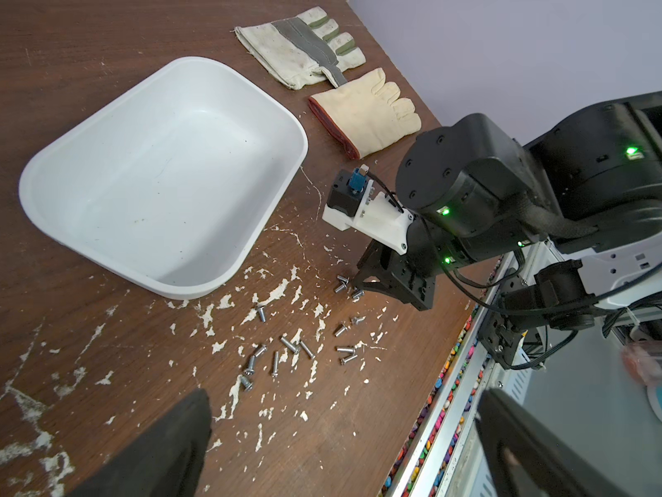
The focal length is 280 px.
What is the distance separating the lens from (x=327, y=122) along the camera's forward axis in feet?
1.457

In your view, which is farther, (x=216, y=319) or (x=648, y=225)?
(x=216, y=319)

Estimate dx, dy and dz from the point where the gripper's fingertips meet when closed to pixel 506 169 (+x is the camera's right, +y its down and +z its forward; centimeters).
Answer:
(8.7, -8.8, 4.4)

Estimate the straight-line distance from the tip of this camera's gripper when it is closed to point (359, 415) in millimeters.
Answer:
247

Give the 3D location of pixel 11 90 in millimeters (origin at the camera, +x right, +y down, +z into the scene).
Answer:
(-306, -142, 277)

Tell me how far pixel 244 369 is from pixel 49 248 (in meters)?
0.193

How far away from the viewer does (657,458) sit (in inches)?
20.91

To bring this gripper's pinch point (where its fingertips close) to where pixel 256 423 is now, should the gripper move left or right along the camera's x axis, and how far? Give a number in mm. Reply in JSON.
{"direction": "left", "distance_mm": 72}

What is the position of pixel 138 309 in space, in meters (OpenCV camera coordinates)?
(-0.172, 0.051, 0.257)

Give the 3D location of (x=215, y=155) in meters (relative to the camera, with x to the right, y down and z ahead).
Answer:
(-0.141, -0.107, 0.345)

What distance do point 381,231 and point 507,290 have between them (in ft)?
1.172

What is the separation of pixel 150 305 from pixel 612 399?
813 mm

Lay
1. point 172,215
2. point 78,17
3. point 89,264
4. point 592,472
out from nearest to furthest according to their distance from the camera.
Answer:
1. point 592,472
2. point 89,264
3. point 172,215
4. point 78,17

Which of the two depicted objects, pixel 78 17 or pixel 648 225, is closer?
pixel 648 225

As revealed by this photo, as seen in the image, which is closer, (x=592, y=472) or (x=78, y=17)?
(x=592, y=472)

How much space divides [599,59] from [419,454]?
0.665 metres

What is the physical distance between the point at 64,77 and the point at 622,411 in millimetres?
1018

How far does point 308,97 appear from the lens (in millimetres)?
465

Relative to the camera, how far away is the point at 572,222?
5.96 inches

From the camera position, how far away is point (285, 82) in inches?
17.55

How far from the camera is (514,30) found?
51.8cm

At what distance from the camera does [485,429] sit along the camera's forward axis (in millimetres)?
91

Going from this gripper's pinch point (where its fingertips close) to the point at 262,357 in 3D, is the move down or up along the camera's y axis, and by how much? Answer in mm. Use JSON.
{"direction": "down", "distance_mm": 54}

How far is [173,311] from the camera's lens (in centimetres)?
26.8

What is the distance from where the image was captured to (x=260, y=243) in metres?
0.332

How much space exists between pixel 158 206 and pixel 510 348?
1.730 feet

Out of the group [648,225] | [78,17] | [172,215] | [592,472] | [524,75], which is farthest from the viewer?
[524,75]
